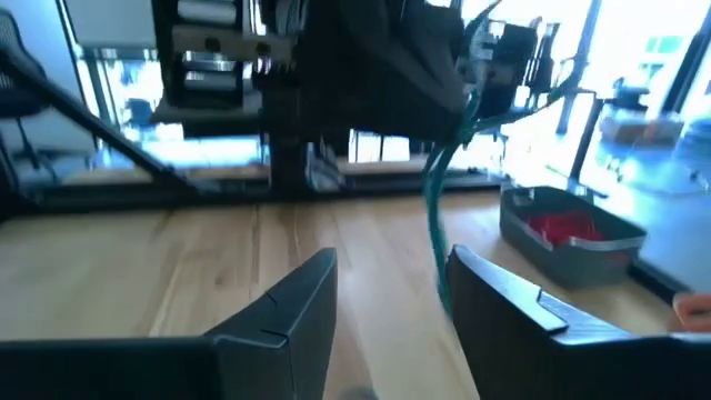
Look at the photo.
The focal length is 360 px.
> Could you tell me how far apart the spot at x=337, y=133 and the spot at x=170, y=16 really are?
8.0 centimetres
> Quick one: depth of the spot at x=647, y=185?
301.3 centimetres
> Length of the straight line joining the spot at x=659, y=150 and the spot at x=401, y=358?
486.4 centimetres
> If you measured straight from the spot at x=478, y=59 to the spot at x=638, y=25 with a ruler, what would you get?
510.3 centimetres
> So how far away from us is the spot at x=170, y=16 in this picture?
14.0 centimetres
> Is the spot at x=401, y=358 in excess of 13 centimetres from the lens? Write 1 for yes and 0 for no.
1
